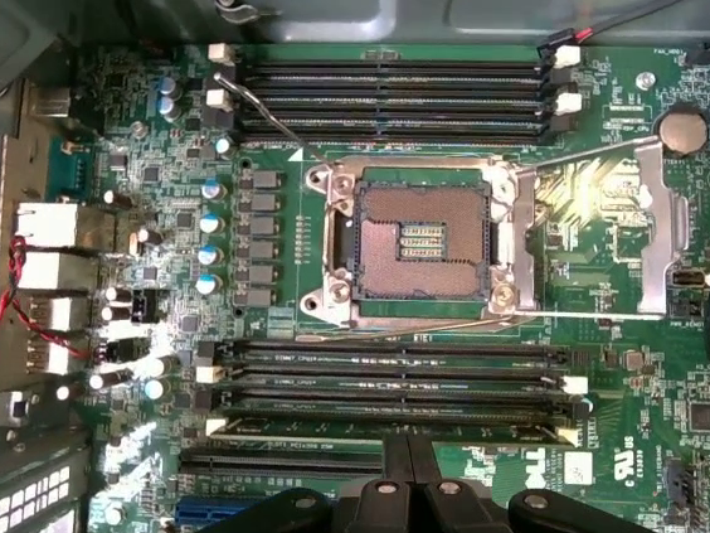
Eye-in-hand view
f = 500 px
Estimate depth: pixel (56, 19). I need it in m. About 0.183 metres.
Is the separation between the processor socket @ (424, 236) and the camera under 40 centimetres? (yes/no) Yes.
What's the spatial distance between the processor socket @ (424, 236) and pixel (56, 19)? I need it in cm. About 16.4 centimetres.
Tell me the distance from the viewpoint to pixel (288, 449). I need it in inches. About 8.5 inches.
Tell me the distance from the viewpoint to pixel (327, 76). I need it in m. About 0.224 metres.
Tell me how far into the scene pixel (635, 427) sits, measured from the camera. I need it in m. About 0.205 metres.
